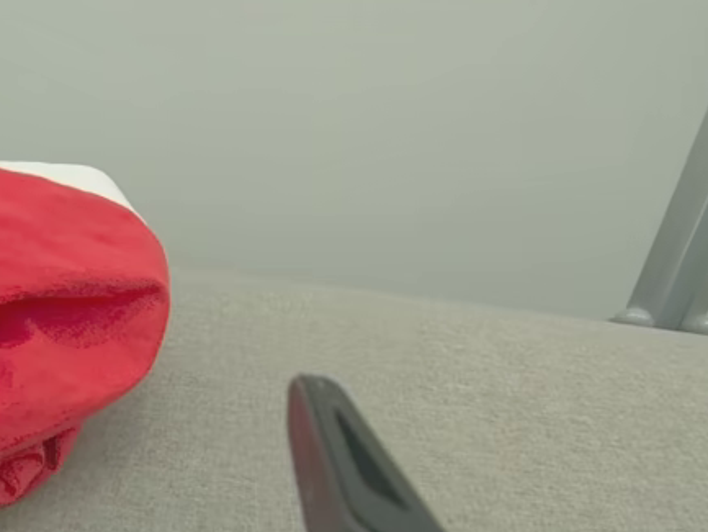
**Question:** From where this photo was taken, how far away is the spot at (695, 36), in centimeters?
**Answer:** Its depth is about 78.6cm.

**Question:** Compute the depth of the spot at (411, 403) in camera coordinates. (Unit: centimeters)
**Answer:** Estimated at 38.4cm.

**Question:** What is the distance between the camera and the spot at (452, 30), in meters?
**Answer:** Estimated at 0.760m.

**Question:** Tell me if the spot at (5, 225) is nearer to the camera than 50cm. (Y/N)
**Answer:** Y

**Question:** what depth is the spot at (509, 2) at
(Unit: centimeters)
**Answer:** About 75.7cm from the camera.

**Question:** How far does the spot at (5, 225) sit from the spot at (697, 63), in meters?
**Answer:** Around 0.680m, point to point.

